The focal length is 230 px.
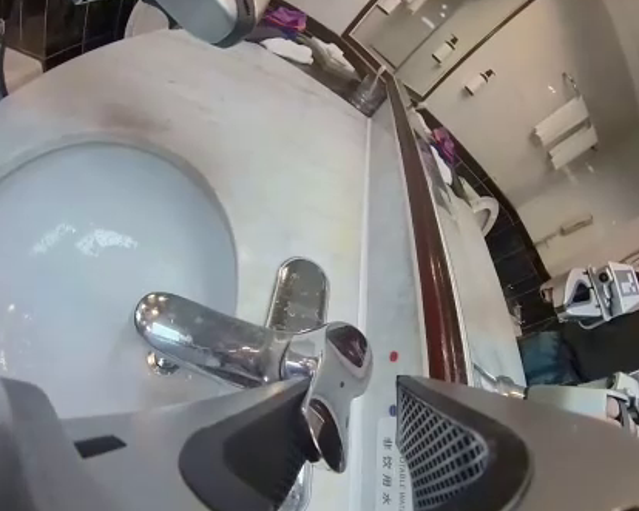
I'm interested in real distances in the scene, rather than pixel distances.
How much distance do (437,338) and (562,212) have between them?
176.1 cm

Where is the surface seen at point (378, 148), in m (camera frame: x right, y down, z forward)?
(0.134, -0.252, 0.506)

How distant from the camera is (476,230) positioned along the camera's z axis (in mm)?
794

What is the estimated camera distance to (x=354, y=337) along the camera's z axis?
0.14 meters

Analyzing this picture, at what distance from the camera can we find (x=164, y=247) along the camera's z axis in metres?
0.31

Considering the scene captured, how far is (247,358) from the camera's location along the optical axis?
138 millimetres

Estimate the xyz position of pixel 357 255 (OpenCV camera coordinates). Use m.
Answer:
(0.057, 0.000, 0.348)

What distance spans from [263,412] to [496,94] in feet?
5.13

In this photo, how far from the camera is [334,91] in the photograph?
66.1 cm

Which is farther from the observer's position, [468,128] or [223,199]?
[468,128]

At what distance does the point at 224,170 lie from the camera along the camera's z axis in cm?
30.1

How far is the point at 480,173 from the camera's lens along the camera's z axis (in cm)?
127.8

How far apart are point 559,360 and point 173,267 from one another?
876 mm

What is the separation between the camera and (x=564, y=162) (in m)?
0.93

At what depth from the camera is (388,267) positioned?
0.950ft

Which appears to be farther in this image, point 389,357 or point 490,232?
point 490,232

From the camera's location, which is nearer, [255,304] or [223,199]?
[255,304]

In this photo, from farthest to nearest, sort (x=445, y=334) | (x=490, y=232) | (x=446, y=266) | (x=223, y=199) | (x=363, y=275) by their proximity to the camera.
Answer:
(x=490, y=232) > (x=363, y=275) > (x=223, y=199) > (x=446, y=266) > (x=445, y=334)

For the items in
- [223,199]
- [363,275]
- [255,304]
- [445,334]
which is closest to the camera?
[445,334]

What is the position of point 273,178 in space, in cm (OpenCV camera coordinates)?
(-6.9, -11.4, 34.1)

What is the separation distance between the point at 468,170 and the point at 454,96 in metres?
0.49

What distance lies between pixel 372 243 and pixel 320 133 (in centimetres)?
28.9

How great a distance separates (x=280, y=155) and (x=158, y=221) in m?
0.21
